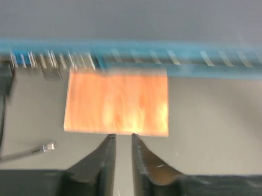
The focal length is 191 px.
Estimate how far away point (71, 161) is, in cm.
39.8
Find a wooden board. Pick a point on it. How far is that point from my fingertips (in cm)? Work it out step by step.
Where the fingertips would meet: pixel (123, 138), depth ~ 14.9 cm
Wooden board: pixel (117, 101), depth ~ 41.8 cm
Forward = object depth - fingertip depth = 41.8 - 14.9 = 26.9 cm
Right of the fingertips ~ -1.1 cm
Down from the fingertips ~ -4.7 cm
Total distance = sqrt(forward**2 + right**2 + down**2) = sqrt(26.9**2 + (-1.1)**2 + (-4.7)**2) = 27.3 cm
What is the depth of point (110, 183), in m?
0.097
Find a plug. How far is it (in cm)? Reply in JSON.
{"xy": [4, 75], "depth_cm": 14.6}
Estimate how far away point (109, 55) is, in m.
0.144
